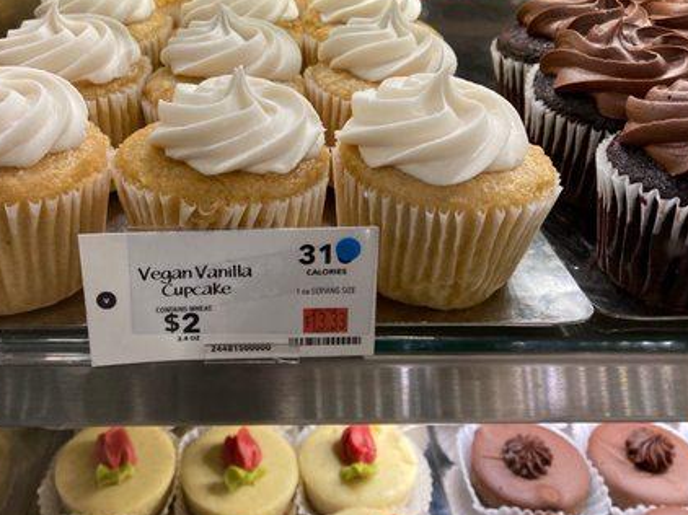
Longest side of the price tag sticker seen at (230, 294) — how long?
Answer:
Approximately 0.084 m.
